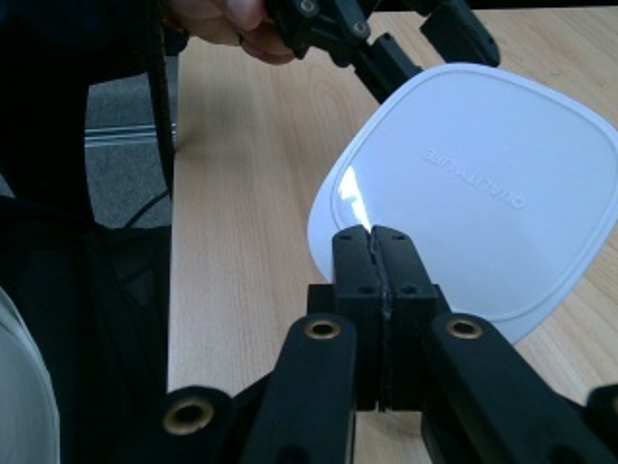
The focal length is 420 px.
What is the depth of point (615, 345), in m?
0.237
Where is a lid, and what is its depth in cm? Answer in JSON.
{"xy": [483, 167], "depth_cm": 14.9}
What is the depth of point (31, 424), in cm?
21.3
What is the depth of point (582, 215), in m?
0.139
